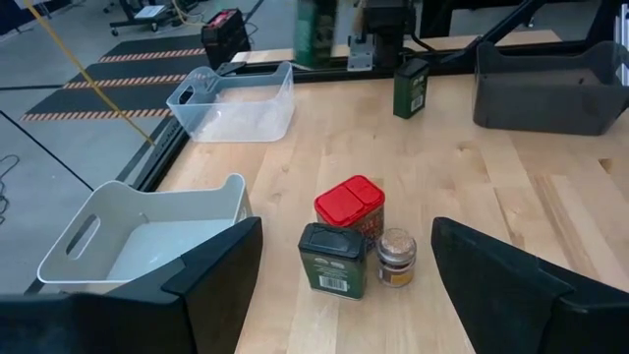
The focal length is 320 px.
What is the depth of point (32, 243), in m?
1.628
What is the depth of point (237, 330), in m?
0.083
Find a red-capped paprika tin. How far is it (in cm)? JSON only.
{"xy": [350, 206], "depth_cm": 31.7}
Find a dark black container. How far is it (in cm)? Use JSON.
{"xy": [543, 93], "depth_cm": 42.8}
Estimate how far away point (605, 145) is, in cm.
43.6
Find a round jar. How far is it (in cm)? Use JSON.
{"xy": [396, 247], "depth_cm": 30.1}
